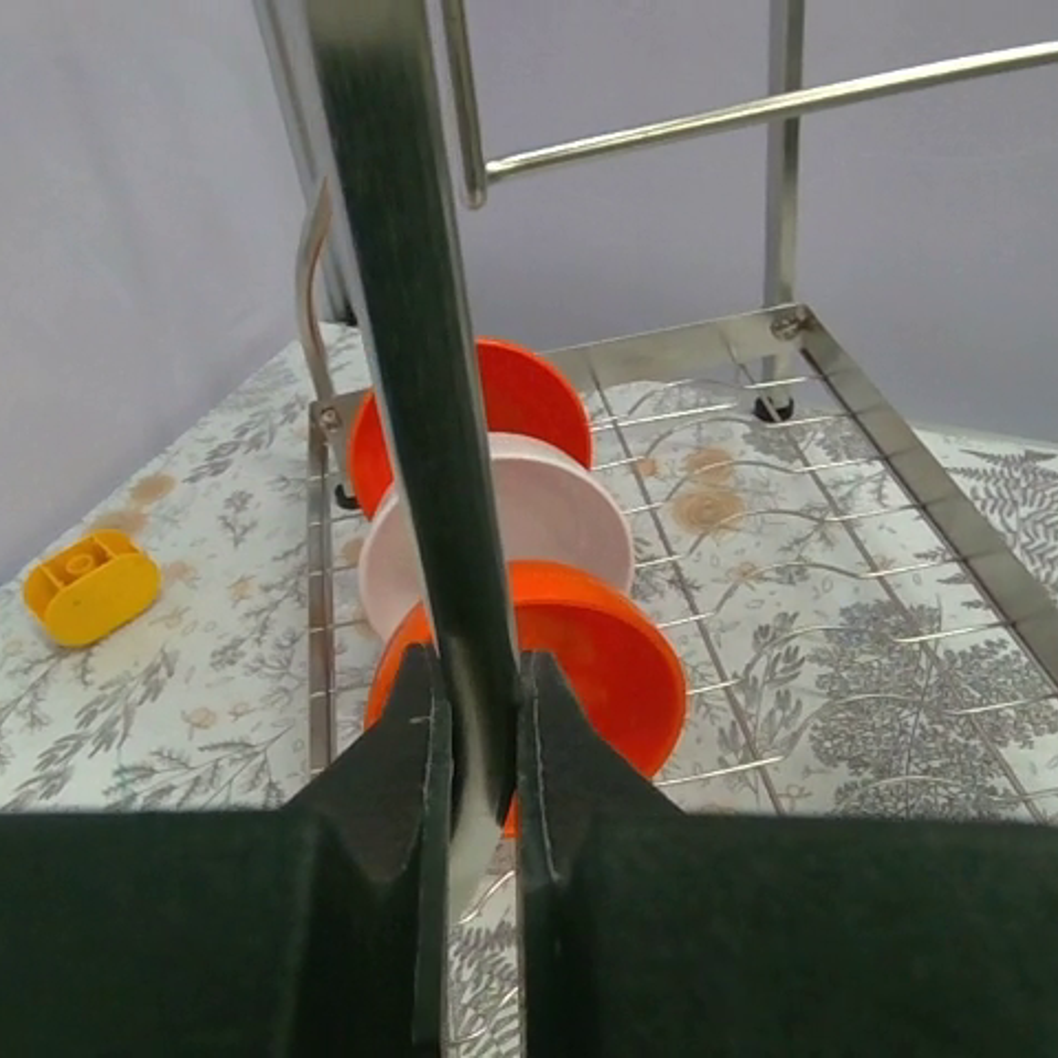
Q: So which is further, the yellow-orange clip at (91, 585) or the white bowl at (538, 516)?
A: yellow-orange clip
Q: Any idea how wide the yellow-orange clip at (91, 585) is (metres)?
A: 0.063
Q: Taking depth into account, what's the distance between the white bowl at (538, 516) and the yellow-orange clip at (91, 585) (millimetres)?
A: 264
